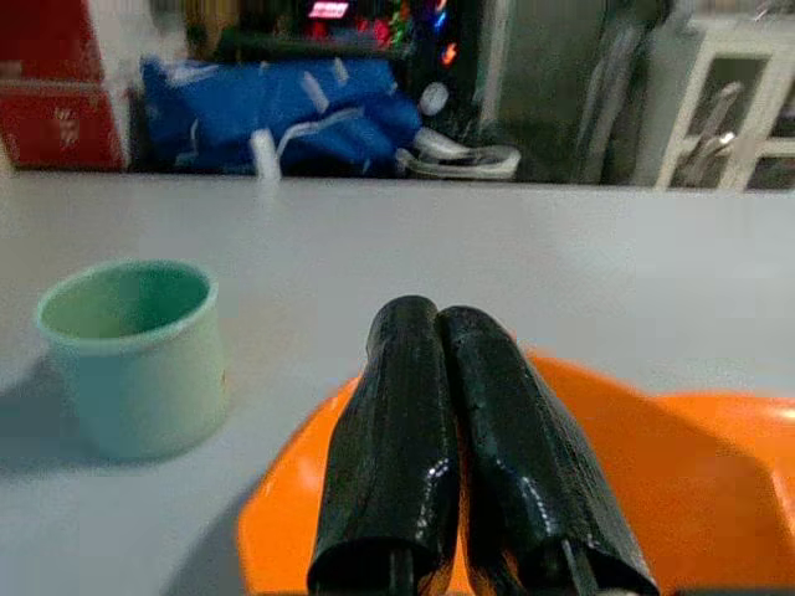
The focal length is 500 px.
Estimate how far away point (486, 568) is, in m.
0.061
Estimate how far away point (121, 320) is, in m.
0.283
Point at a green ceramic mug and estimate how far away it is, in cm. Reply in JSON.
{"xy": [142, 397], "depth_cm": 23.7}
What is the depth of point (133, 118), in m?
0.676
